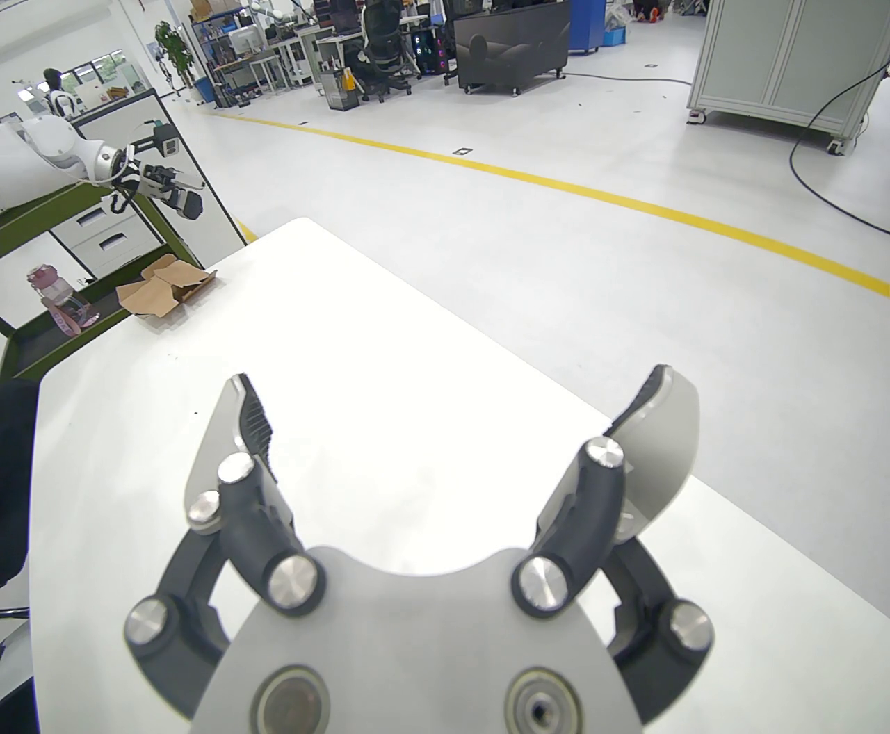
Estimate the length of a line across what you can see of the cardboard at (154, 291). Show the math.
True span ≈ 13.5 cm
Edges: (127, 310), (193, 265)
Span in the image = √((193 - 127)² + (310 - 265)²) = 80 px
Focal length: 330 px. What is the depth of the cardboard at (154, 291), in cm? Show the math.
Distance = focal length · true span / span in the image = 330 · 13.5 / 80 = 55.7 cm
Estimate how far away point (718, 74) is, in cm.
173.7
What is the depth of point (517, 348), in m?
1.178
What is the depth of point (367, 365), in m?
0.420
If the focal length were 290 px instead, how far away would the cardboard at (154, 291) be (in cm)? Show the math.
Distance = focal length · true span / span in the image = 290 · 13.5 / 80 = 48.9 cm
